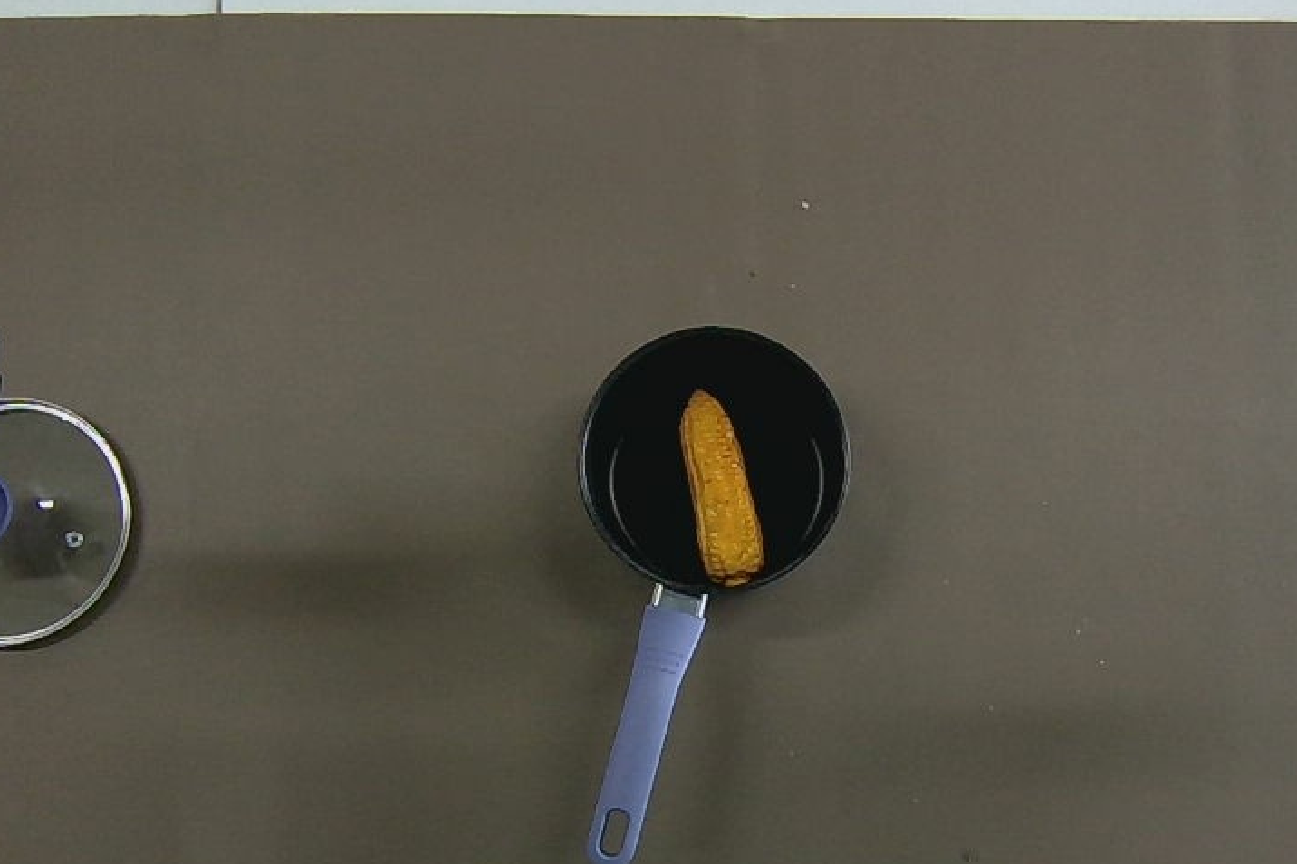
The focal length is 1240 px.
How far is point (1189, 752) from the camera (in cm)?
84.4
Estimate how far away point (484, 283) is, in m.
0.880
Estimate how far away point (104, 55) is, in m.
0.891
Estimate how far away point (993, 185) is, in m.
0.885
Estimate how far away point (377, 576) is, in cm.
85.2
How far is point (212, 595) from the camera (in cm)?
84.7
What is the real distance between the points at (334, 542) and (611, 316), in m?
0.249
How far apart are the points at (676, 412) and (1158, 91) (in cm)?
41.6
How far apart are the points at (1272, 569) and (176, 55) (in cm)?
85.5
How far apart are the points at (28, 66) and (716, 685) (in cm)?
66.6
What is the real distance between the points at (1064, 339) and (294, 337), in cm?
54.3
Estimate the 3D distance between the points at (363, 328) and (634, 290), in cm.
19.4
